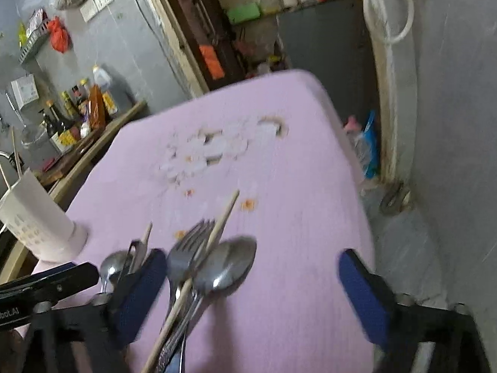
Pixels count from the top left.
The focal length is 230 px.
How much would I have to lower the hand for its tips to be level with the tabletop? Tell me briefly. The fingertips are 2.4 centimetres off the tabletop.
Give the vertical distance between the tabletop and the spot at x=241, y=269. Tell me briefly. Measured up from the tabletop, the spot at x=241, y=269 is at 0.0 centimetres.
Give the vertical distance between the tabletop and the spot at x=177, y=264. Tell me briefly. Relative to the tabletop, the height of the spot at x=177, y=264 is 1.5 centimetres.
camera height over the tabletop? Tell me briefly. The lens's height over the tabletop is 13.1 centimetres.
